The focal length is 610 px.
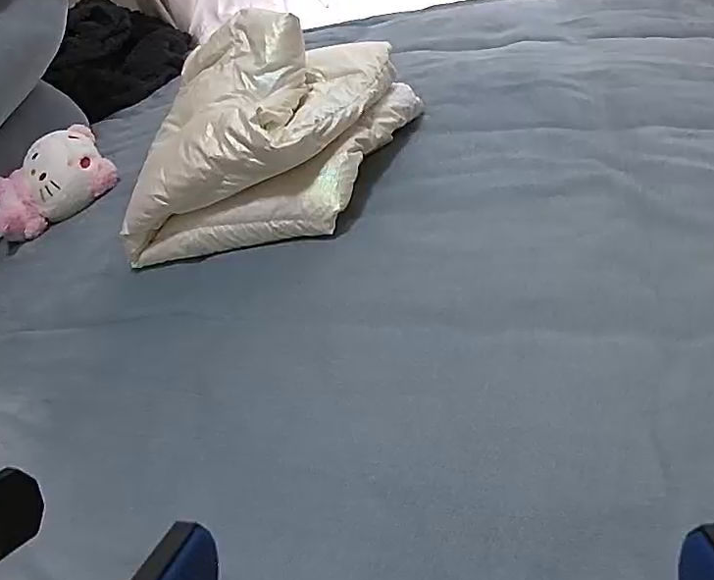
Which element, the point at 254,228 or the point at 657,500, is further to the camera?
the point at 254,228

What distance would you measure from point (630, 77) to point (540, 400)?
1.771 feet

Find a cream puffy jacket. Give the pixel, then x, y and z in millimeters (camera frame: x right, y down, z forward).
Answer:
(260, 143), at (-83, -123, 494)

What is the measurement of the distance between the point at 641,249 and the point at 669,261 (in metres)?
0.024

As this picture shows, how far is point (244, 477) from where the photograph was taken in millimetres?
352

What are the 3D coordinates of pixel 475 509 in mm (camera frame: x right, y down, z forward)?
(59, 113, 291)

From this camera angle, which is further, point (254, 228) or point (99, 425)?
point (254, 228)

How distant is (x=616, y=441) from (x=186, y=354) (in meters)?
0.326

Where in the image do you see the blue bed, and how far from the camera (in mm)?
(544, 322), 380 mm

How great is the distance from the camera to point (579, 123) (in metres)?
0.606

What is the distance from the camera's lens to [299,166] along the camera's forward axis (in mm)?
546

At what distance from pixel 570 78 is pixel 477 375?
0.513m

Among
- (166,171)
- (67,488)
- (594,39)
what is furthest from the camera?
(594,39)

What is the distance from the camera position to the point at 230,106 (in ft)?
1.674

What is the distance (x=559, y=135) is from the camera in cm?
59.1

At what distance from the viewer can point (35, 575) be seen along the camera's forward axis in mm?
335

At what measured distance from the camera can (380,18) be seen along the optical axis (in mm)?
1263

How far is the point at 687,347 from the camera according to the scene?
0.328 meters

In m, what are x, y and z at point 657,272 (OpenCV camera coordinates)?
(0.210, -0.016, 0.389)
